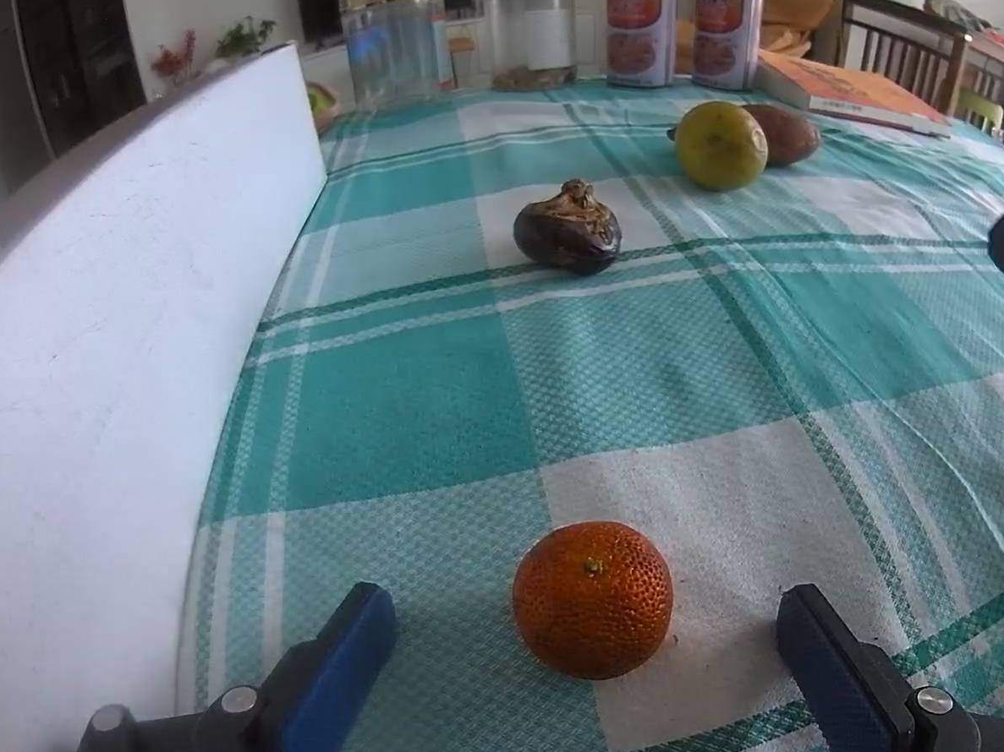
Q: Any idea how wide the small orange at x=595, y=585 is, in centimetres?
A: Close to 3.1 cm.
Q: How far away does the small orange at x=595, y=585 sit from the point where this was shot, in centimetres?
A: 9.3 cm.
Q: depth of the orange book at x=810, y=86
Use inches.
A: It's about 14.3 in away.
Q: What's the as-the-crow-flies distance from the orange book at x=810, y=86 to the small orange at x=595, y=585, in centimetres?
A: I get 49.9 cm.
